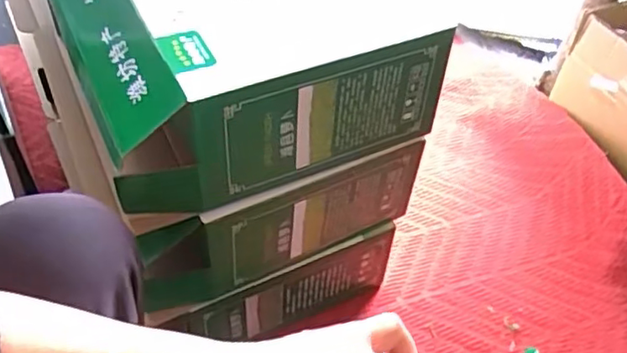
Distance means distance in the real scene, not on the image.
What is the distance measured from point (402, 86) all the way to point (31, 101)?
0.801 meters

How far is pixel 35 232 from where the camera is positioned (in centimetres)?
40.1

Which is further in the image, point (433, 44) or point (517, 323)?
point (517, 323)

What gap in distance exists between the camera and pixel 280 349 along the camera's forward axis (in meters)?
0.376

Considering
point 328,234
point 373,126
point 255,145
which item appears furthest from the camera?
point 328,234

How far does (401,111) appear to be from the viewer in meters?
0.614

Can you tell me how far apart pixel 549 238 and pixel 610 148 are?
17.2 cm

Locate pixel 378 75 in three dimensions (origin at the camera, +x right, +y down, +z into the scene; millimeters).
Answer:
(60, -94, 561)

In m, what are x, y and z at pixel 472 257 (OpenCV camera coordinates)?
(0.233, 0.118, 0.911)

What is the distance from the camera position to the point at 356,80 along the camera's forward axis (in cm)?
55.1

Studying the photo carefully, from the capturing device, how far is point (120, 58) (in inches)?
21.43

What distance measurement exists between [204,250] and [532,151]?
0.631 metres

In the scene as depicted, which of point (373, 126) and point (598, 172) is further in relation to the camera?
point (598, 172)

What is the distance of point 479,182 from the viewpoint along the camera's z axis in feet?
3.349

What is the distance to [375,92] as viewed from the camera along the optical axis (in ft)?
1.892

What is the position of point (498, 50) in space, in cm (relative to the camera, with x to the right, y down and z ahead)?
(40.2, -27.4, 131.5)

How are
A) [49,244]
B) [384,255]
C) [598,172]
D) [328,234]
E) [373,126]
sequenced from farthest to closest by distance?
[598,172] → [384,255] → [328,234] → [373,126] → [49,244]

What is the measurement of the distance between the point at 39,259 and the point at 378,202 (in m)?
0.415

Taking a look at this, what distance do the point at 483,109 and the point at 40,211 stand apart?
878 millimetres

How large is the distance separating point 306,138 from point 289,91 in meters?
0.070

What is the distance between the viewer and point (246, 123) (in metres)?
0.528

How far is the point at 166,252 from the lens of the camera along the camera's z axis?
23.47 inches

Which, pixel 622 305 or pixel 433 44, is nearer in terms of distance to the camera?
pixel 433 44
